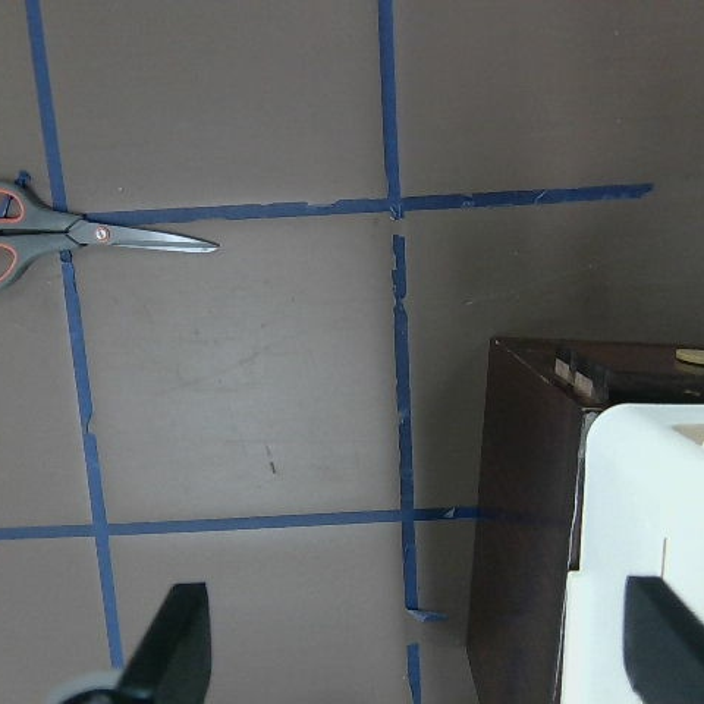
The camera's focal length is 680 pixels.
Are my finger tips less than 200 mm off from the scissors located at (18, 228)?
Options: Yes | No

No

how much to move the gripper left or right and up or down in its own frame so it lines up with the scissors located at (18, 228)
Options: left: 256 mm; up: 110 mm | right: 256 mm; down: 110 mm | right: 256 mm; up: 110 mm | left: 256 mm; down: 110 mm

left: 256 mm; up: 110 mm

